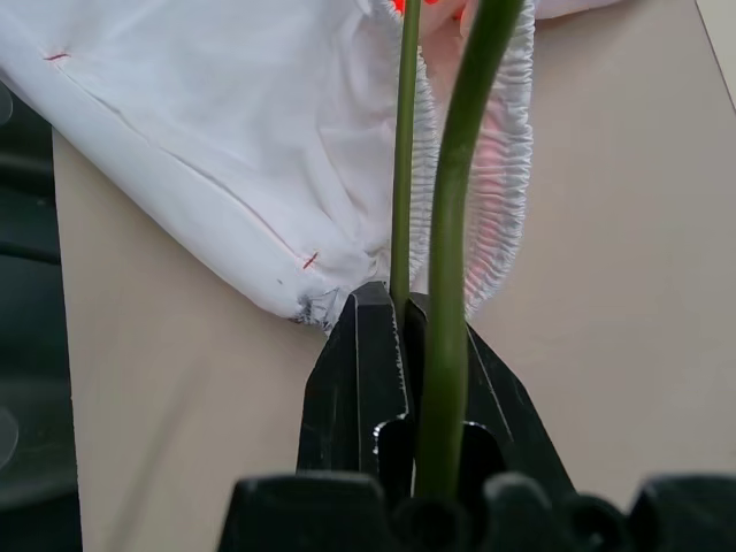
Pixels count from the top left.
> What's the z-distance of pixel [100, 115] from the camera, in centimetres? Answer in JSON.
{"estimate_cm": 19.5}
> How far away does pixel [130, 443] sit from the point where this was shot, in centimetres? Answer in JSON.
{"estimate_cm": 19.2}
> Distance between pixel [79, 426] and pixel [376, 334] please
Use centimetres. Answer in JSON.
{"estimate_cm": 17.9}
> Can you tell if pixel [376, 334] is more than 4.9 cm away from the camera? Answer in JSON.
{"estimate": true}
